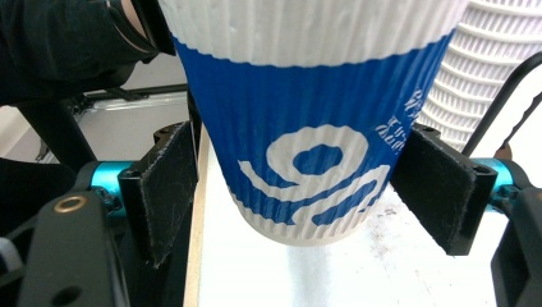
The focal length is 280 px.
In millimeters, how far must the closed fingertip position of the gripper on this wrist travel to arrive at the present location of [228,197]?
163

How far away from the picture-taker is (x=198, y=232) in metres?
0.242

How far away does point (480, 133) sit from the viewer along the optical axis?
0.196 metres

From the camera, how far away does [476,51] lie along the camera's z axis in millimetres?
176

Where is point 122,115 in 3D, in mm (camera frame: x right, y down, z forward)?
(-683, -170, 1269)

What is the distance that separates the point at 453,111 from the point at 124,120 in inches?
51.55

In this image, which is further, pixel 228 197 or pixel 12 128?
pixel 12 128

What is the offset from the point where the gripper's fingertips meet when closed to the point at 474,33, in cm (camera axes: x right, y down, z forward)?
(11.7, -8.0, 5.8)

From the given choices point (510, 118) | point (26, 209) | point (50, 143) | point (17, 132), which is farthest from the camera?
point (17, 132)

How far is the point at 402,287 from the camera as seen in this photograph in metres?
0.195

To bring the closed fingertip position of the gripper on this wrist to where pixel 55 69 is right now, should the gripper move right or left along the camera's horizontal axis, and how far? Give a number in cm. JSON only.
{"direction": "left", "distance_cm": 22.4}

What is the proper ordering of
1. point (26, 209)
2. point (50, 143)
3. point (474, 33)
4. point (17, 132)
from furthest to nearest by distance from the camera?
point (17, 132)
point (50, 143)
point (26, 209)
point (474, 33)

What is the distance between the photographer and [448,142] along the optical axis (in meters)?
0.227

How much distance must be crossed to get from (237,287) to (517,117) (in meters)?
0.244

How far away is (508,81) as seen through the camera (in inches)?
6.50

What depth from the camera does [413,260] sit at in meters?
0.207

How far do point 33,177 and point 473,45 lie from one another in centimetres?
43.5

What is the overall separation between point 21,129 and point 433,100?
186.1cm

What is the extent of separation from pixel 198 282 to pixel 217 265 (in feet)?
0.060

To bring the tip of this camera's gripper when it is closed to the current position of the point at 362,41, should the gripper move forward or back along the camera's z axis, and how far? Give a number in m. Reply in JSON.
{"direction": "back", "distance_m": 0.065}

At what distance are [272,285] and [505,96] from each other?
0.199m

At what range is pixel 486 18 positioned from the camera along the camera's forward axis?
163 millimetres

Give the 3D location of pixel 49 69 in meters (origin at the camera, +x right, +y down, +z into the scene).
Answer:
(-0.223, -0.084, 0.277)

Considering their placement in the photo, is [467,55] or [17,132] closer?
[467,55]

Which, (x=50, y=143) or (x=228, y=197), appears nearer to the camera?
(x=228, y=197)

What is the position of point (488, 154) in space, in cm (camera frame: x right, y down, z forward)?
(18.5, 0.1, 23.4)

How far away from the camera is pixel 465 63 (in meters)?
0.184
